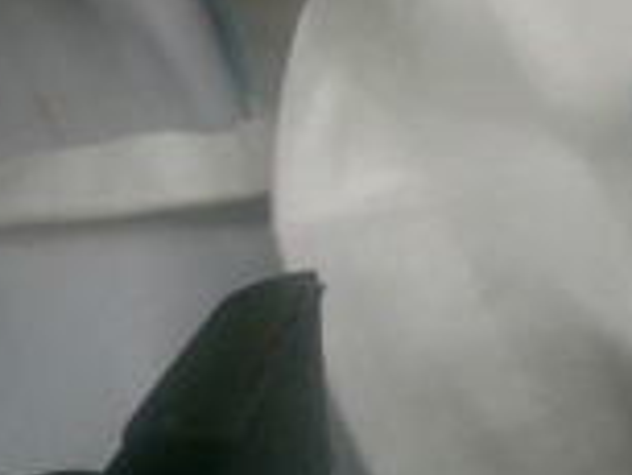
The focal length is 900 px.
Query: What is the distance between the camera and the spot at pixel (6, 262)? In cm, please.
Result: approx. 22.0 centimeters
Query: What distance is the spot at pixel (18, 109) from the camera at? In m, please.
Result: approx. 0.247 meters
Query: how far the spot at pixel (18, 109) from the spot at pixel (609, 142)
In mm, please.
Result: approx. 149 millimeters
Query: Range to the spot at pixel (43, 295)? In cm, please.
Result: approx. 21.5 centimeters
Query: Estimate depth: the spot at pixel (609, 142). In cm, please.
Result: approx. 20.1 centimeters
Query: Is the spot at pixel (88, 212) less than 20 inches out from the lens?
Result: yes
